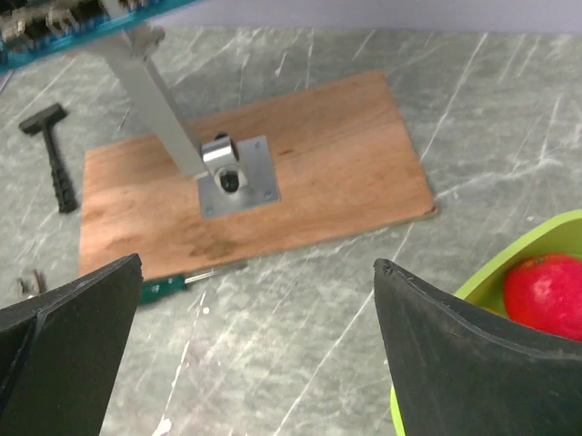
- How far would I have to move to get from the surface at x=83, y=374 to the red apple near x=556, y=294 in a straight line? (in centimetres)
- around 35.9cm
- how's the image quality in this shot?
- it's evenly lit but a bit soft and grainy, so fine details look smudged.
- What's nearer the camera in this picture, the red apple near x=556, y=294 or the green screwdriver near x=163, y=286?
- the red apple
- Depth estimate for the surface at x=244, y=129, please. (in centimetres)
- around 53.2cm
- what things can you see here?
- there's a wooden board with a metal plate and post on it, a black hammer, a green-handled screwdriver, a yellow-green bowl with a round red thing in it, and two dark gripper fingers.
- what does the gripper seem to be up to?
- it's hovering open over a grey marbled surface with tools and a bowl on it, but the exact task isn't clear from this one photo.
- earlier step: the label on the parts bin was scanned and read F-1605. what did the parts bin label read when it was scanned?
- it read F-1605.
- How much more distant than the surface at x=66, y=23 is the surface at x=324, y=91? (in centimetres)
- around 33.2cm
